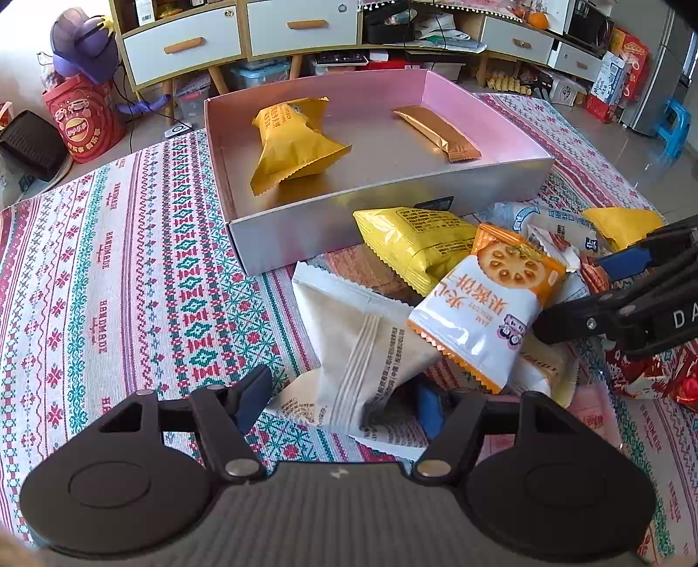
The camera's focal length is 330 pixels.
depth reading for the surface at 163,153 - 273 mm
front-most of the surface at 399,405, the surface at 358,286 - the surface at 399,405
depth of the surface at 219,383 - 161 mm
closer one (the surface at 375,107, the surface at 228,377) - the surface at 228,377
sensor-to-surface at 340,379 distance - 114 mm
